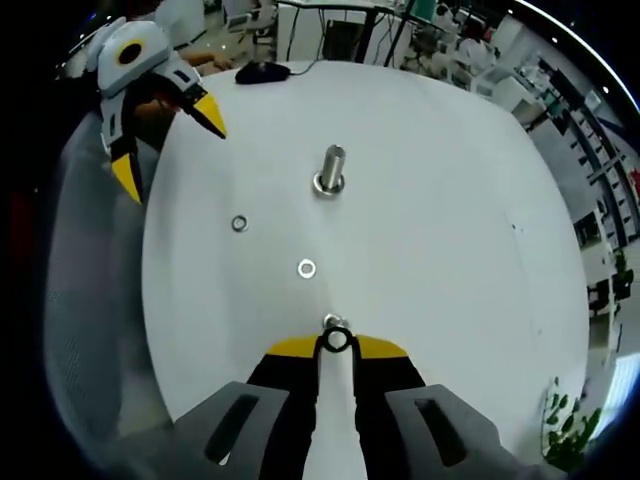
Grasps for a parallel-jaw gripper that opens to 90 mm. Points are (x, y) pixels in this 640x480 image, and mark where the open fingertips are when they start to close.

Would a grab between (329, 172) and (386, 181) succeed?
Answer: No

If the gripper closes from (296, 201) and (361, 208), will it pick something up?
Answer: No

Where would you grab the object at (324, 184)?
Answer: [[312, 169], [350, 176]]

